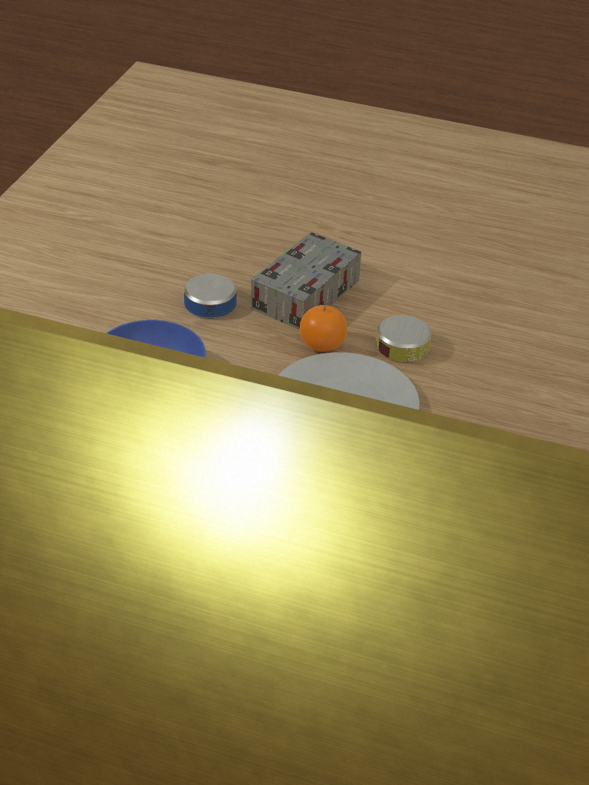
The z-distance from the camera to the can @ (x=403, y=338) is 2.03 metres.
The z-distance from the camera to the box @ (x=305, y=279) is 2.10 metres.
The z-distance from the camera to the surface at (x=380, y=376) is 1.99 metres.
